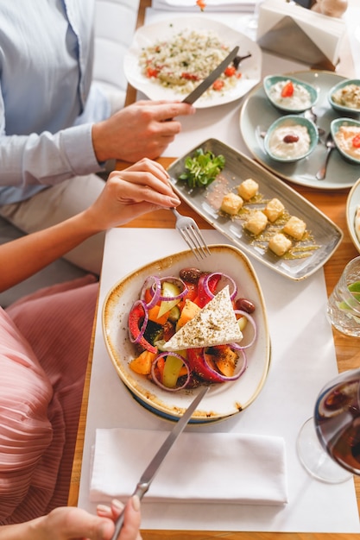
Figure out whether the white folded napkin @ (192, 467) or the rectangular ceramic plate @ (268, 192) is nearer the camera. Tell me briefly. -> That's the white folded napkin.
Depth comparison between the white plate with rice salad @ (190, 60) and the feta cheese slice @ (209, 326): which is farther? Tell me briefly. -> The white plate with rice salad is the farther one.
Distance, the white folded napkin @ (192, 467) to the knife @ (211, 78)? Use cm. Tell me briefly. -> Looks like 60.7 cm.
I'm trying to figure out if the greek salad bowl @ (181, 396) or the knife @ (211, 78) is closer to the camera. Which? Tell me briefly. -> It's the greek salad bowl.
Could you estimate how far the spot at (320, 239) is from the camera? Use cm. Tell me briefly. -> It's roughly 107.7 cm from the lens.
